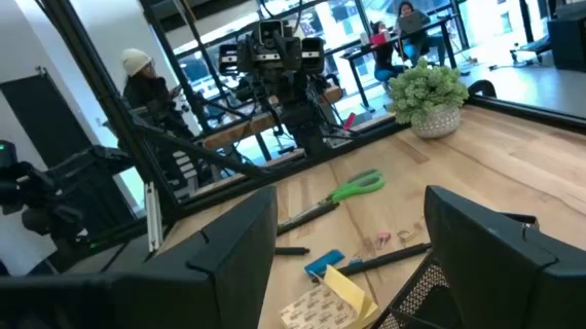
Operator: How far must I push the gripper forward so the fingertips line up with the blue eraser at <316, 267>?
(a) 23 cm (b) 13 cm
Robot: (a) 23 cm
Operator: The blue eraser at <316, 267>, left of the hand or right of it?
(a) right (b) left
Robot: (b) left
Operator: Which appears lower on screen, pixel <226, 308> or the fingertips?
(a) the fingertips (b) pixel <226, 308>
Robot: (b) pixel <226, 308>
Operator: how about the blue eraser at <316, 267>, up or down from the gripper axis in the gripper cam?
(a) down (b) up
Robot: (a) down
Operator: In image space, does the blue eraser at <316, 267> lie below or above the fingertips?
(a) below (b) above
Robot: (a) below
